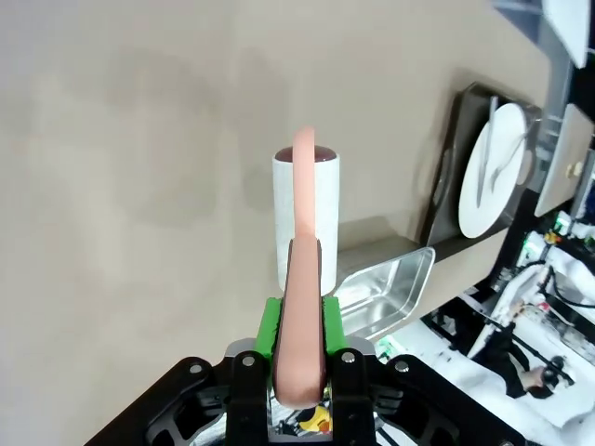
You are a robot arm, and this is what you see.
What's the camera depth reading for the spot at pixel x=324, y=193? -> 19.8 centimetres
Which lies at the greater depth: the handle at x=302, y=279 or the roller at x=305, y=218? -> the roller
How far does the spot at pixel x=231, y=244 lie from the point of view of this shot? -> 31.1 centimetres
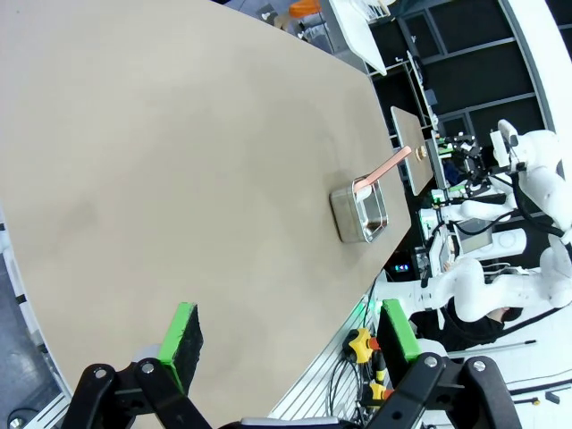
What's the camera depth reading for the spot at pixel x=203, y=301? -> 33.0 centimetres
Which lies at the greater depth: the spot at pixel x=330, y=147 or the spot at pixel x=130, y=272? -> the spot at pixel x=330, y=147
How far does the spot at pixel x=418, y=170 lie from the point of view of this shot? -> 216.2 centimetres
